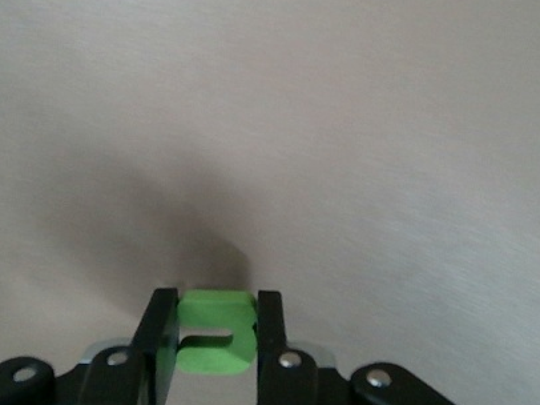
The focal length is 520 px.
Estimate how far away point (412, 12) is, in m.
0.164
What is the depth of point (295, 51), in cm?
16.3
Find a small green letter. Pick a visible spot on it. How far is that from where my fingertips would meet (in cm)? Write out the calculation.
Where the fingertips would meet: at (216, 335), depth ~ 16.4 cm
Small green letter: at (205, 308), depth ~ 15.3 cm
Forward = object depth - fingertip depth = 15.3 - 16.4 = -1.1 cm
Right of the fingertips ~ -0.3 cm
Down from the fingertips ~ -1.2 cm
Total distance = sqrt(forward**2 + right**2 + down**2) = sqrt((-1.1)**2 + (-0.3)**2 + (-1.2)**2) = 1.7 cm
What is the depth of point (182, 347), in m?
0.152
